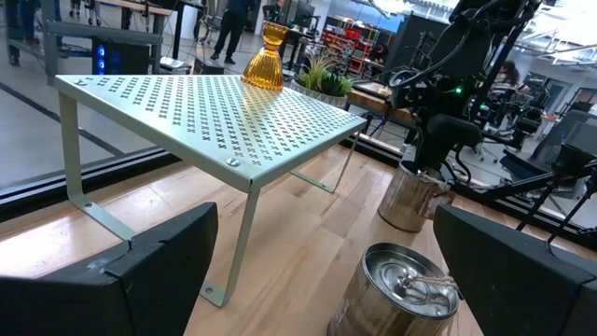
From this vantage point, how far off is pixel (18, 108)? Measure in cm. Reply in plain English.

Measured from the camera, pixel (18, 108) is 221.9 cm away.

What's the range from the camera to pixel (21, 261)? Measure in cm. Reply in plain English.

The depth of pixel (21, 261) is 24.8 cm.

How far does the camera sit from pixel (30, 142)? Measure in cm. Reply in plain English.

From the lens, pixel (30, 142) is about 188.5 cm away.

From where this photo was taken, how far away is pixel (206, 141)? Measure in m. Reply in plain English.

The z-distance from the camera to pixel (206, 141) is 0.232 m.

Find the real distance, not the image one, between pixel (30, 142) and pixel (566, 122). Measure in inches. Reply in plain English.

Between pixel (30, 142) and pixel (566, 122), the distance is 143.8 in.

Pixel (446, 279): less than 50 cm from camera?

Yep

